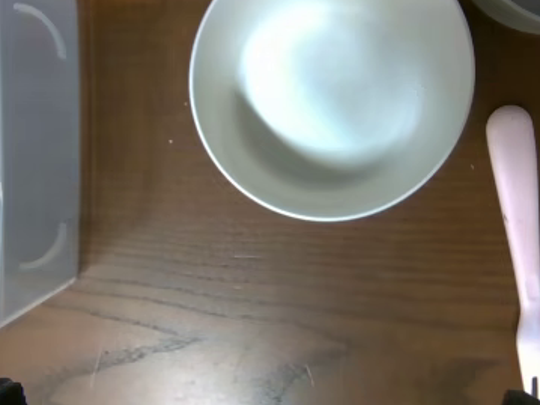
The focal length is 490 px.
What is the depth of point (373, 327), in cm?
26.3
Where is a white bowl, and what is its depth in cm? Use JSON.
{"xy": [330, 77], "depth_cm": 24.7}
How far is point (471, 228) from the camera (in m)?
0.251
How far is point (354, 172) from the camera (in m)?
0.253
